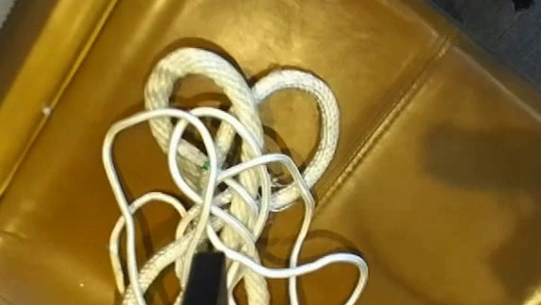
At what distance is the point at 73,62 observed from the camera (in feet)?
1.819

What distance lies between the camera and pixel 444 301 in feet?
1.872

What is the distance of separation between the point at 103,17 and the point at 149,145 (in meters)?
0.103

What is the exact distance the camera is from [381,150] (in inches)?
21.62

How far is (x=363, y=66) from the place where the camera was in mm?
538

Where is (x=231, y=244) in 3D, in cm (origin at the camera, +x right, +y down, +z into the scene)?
(-3.1, 7.5, 55.6)

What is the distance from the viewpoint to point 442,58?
0.538 meters

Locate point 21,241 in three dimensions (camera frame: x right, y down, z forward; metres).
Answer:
(-0.208, 0.075, 0.581)

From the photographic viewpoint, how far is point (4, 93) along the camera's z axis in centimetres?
55.7

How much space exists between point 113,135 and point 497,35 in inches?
29.36

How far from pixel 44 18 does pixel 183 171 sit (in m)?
0.155

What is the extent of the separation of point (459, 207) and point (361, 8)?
0.581ft

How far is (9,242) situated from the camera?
582mm

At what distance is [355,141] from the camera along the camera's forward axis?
1.799 ft

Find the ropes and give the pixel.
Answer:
(243,231)
